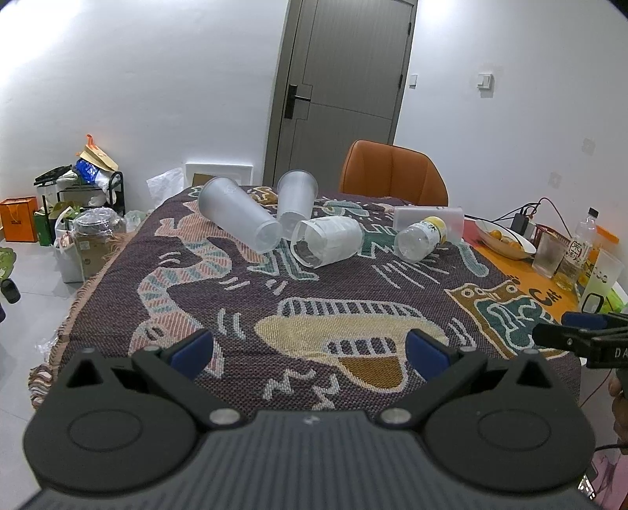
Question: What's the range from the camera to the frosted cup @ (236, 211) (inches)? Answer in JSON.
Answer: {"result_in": 17}

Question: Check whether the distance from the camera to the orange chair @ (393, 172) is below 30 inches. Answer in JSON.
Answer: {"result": false}

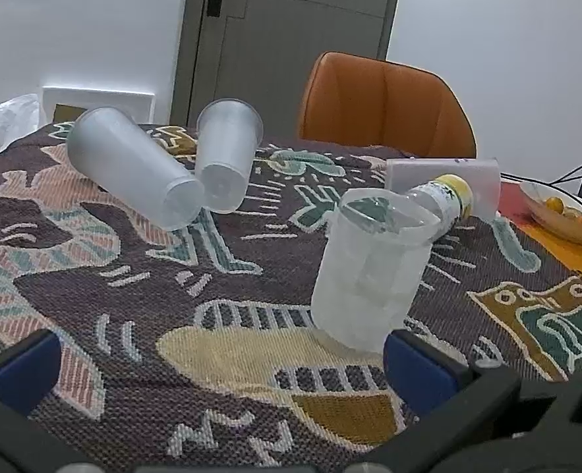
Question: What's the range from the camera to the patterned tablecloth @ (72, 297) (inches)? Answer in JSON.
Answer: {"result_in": 13}

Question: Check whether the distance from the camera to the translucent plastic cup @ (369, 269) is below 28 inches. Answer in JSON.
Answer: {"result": true}

